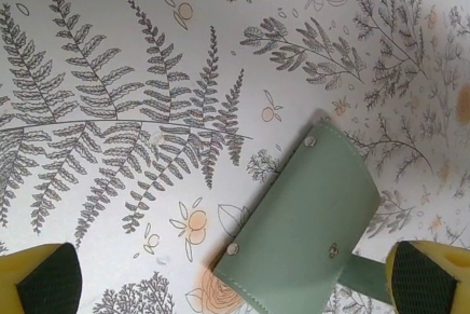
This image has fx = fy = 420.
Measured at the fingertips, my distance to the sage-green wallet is 5.5 in.
